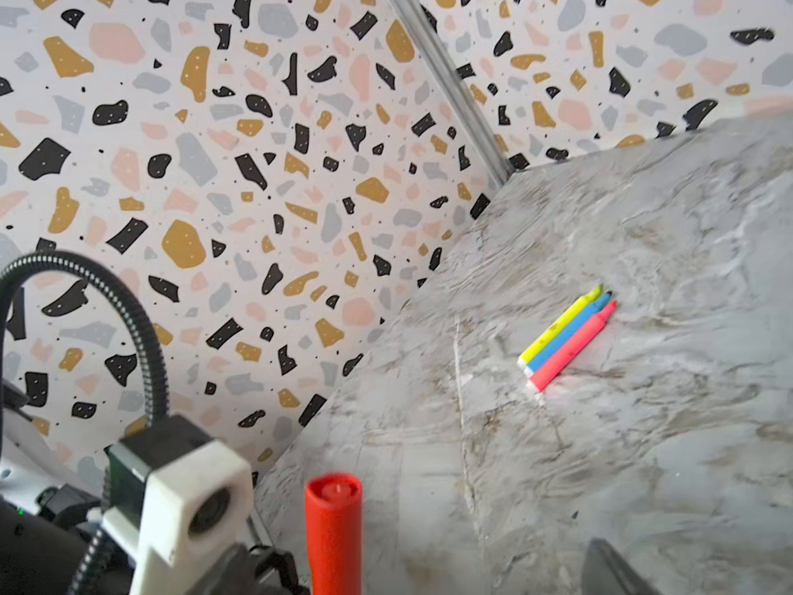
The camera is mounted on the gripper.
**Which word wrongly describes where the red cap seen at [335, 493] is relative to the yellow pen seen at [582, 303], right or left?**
right

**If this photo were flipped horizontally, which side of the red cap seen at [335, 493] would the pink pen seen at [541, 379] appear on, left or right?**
left

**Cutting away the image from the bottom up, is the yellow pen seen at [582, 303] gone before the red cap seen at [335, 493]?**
no

